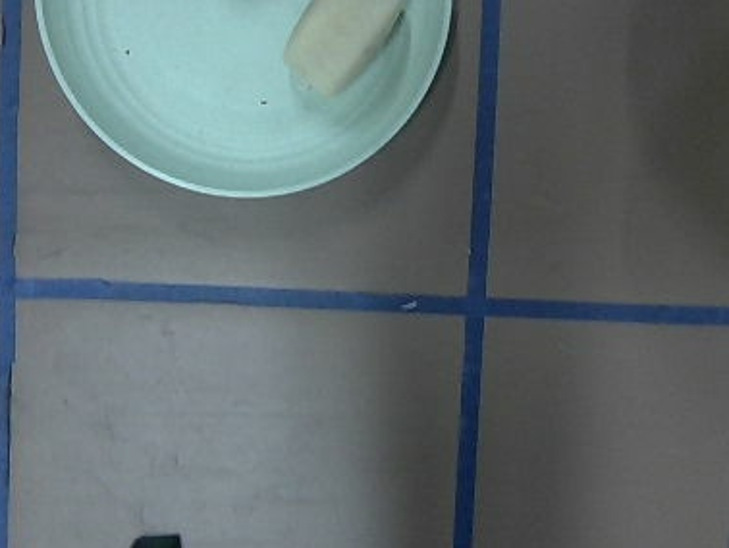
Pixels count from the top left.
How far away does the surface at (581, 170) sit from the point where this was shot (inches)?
18.1
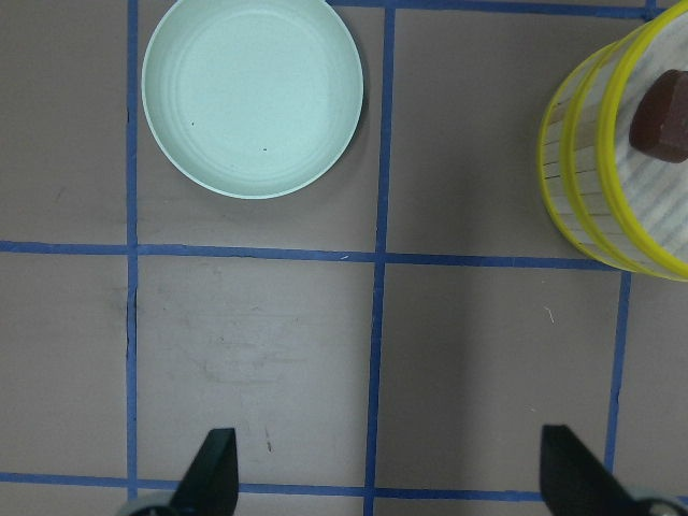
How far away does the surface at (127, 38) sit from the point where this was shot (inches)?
18.3
